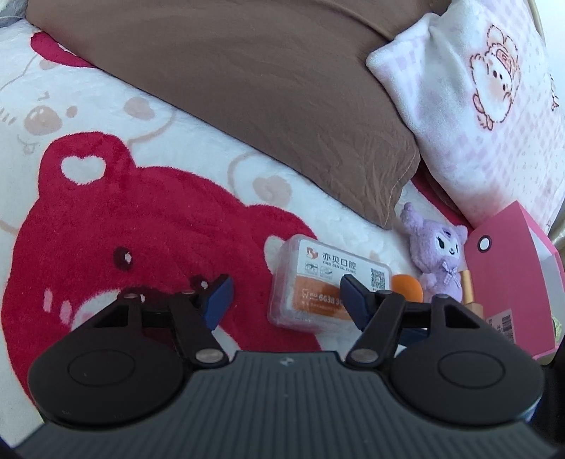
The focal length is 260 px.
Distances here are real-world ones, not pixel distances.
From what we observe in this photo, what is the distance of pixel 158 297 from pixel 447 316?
0.143 metres

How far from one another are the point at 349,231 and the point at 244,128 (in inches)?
5.10

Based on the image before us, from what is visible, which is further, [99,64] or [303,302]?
[99,64]

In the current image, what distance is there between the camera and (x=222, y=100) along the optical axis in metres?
0.202

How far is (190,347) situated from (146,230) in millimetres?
110

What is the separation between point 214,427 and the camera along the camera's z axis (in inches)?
1.49

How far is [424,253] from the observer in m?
0.230

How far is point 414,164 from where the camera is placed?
9.64 inches

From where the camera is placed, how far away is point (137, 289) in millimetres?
130

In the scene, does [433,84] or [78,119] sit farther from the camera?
[433,84]

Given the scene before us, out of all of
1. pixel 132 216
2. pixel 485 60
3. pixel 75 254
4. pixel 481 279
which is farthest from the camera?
pixel 481 279

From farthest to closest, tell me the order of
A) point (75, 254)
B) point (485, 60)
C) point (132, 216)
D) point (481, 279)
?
point (481, 279), point (485, 60), point (132, 216), point (75, 254)

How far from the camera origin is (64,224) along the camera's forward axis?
0.405ft

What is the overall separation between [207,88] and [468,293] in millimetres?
350

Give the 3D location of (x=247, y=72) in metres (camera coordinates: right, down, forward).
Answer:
(-0.031, -0.119, 0.192)

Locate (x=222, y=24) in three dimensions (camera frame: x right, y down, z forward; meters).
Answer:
(-0.053, -0.165, 0.177)

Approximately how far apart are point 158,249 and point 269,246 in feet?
0.255

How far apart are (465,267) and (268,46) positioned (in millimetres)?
359

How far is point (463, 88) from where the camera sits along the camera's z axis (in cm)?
19.4

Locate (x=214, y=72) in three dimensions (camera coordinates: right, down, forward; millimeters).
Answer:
(-58, -121, 191)

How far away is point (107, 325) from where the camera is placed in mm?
71

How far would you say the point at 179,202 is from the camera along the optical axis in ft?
0.560

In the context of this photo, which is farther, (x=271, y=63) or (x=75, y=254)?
(x=271, y=63)
